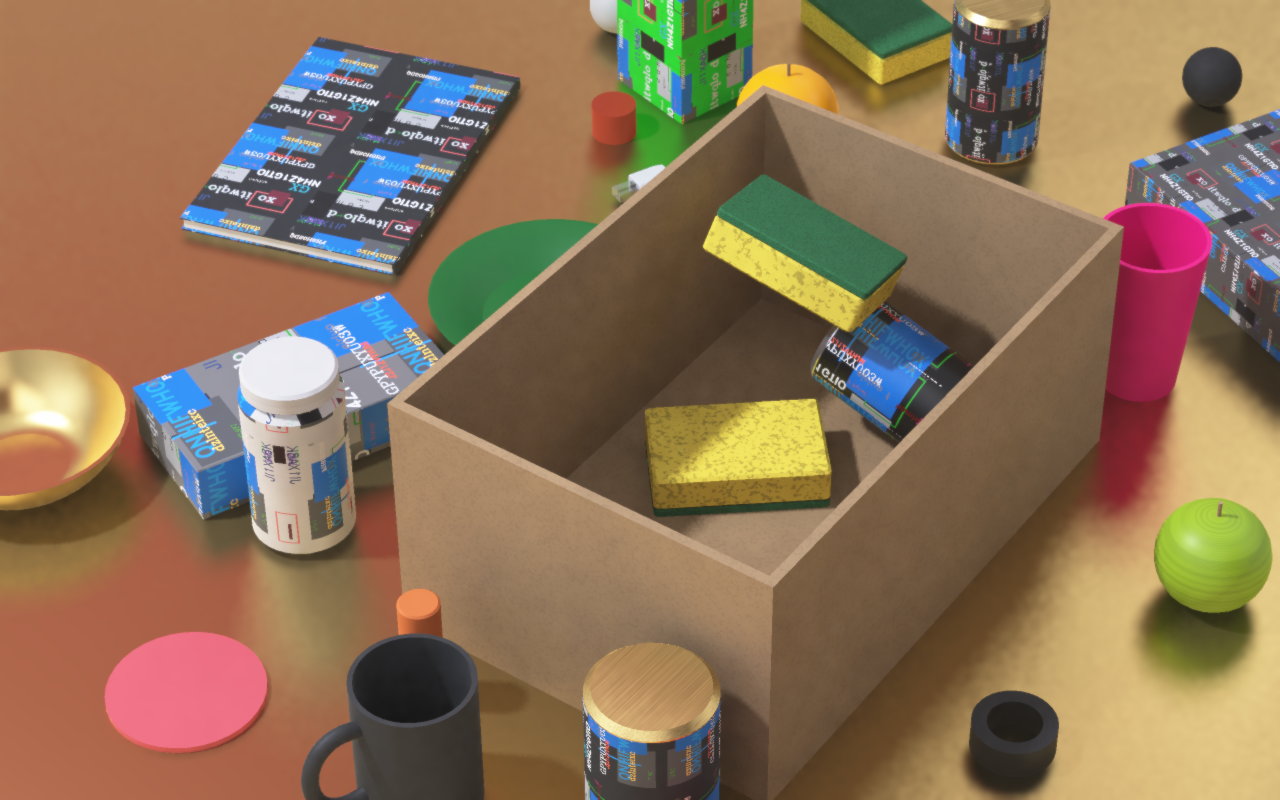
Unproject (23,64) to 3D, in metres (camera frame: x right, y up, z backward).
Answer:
(-0.455, 0.248, -2.338)

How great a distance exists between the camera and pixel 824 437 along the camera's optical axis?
1.97 metres

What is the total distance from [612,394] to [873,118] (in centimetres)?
39.6

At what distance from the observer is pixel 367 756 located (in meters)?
1.73

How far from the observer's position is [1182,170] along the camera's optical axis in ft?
7.03

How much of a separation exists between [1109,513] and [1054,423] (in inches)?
2.88

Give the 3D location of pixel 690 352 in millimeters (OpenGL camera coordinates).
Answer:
(33, 31, -2059)

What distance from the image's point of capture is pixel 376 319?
2043 millimetres

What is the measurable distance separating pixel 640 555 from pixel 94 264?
0.60 metres

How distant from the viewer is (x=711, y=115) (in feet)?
7.49

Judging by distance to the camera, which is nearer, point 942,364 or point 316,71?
point 942,364

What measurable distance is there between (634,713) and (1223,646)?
0.40 m

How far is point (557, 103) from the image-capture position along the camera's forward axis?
7.529 ft

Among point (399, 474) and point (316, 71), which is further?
point (316, 71)

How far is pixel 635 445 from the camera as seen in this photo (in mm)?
2004

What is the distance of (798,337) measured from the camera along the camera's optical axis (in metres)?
2.08

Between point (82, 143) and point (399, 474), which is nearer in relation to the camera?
point (399, 474)
